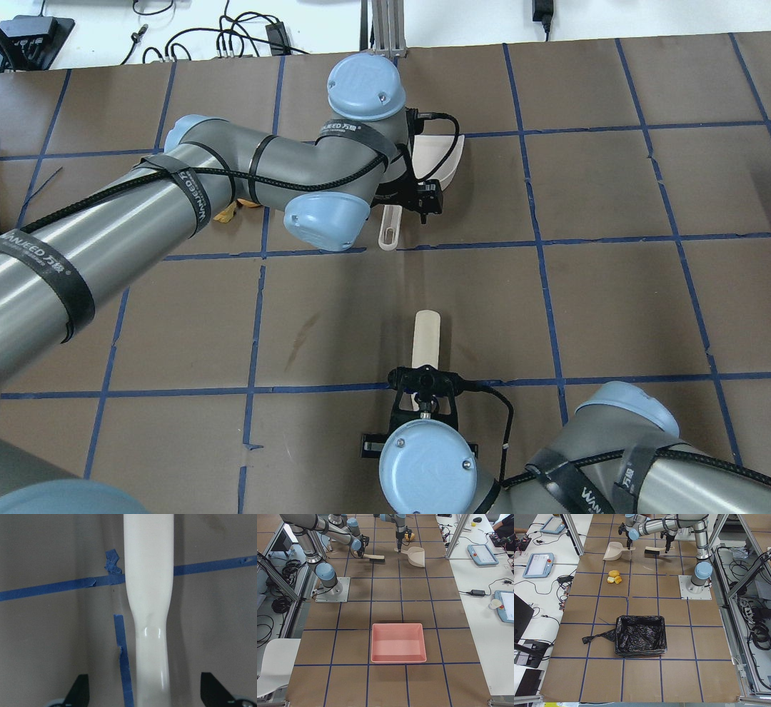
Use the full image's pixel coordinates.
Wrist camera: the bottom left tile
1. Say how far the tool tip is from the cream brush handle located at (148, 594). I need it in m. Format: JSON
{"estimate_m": 0.072}
